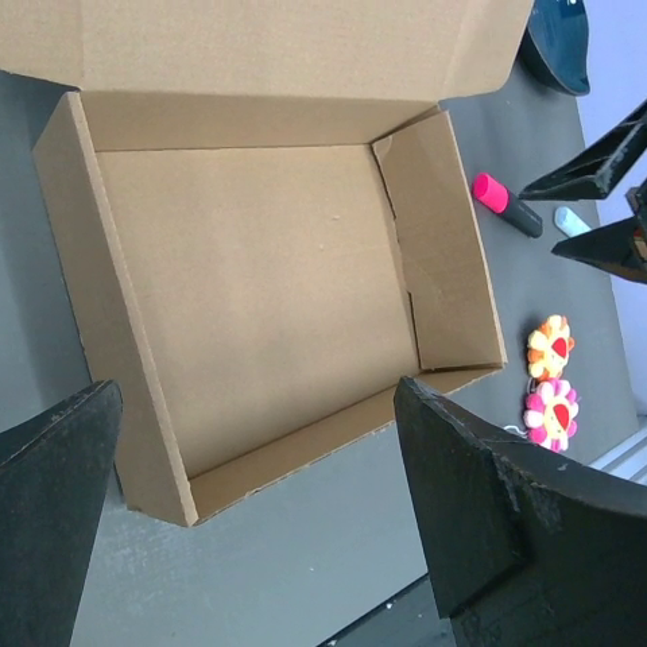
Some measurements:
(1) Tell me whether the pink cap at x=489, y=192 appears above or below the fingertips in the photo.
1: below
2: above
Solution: 2
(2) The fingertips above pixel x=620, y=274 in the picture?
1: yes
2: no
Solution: 2
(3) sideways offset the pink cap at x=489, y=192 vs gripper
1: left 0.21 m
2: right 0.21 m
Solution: 2
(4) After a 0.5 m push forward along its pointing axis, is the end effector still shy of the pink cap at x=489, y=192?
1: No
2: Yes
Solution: 1
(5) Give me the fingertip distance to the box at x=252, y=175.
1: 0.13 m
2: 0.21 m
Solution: 2
